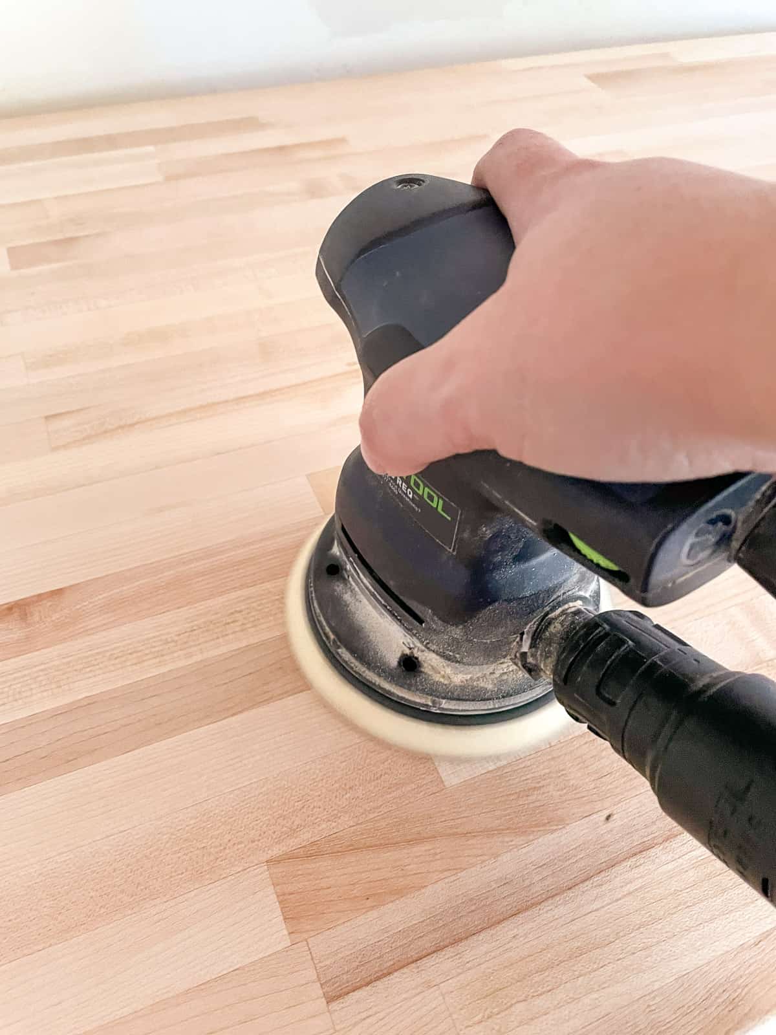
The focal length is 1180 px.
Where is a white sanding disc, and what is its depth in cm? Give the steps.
Position in the image: (394, 722)
Endpoints: (289, 634), (528, 753)
Span in the image = √((528 − 289)² + (753 − 634)²) = 267 px
Actual span ≈ 10.1 cm
Depth = focal length × actual span / span in the image = 1180 × 10.1 / 267 = 44.6 cm
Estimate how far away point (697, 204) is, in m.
0.287
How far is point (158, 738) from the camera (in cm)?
44.1
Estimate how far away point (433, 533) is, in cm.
40.5
